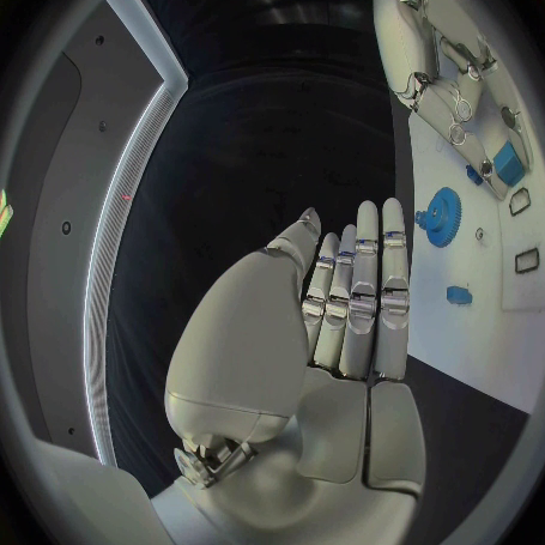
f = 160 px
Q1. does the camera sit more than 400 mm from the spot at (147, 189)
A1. Yes.

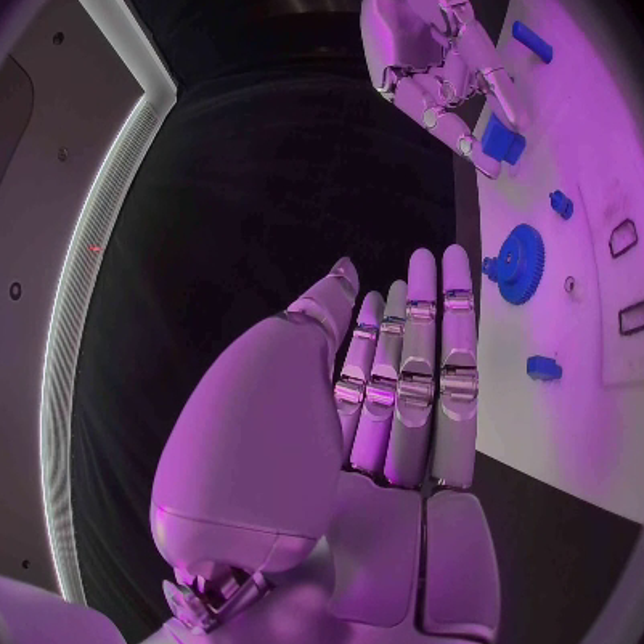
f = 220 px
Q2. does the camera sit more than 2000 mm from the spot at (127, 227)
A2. No.

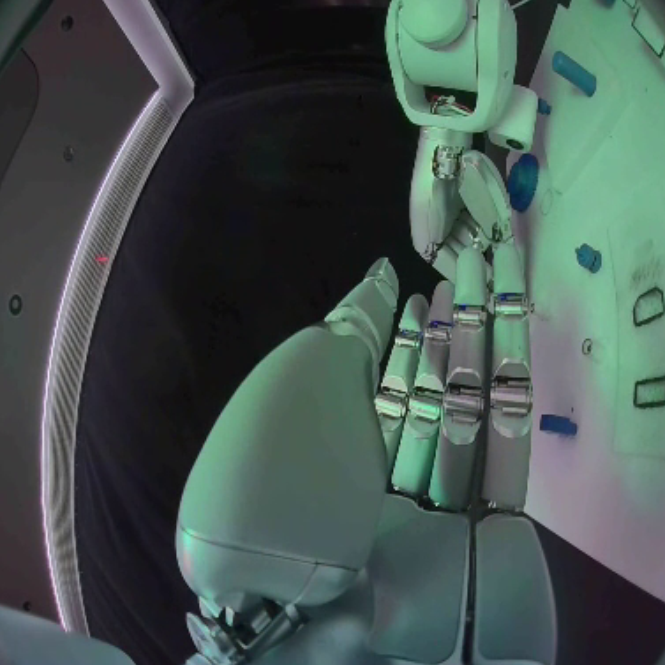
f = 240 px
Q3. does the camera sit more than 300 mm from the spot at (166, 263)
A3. Yes.

